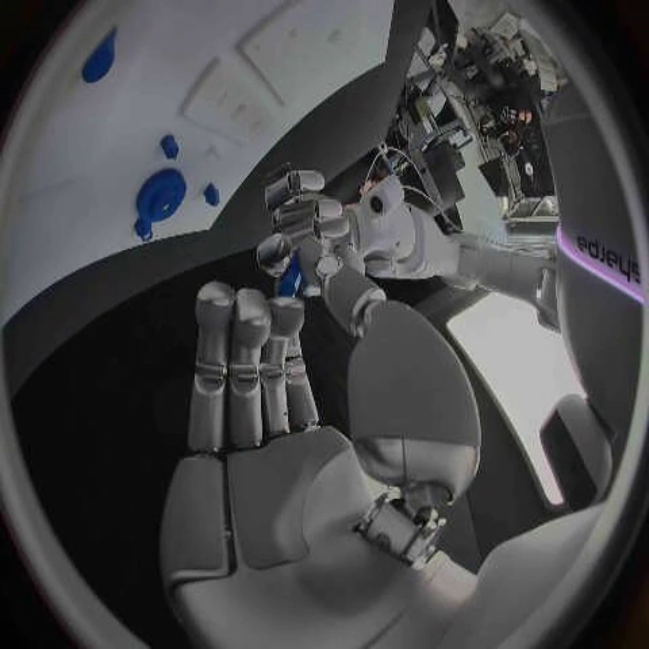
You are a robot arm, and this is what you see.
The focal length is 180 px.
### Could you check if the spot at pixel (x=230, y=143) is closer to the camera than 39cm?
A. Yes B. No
A.

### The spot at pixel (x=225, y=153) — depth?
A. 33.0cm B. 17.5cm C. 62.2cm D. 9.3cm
B.

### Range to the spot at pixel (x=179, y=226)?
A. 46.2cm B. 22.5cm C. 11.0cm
B.

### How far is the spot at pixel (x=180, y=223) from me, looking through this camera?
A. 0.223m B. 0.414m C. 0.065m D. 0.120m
A.

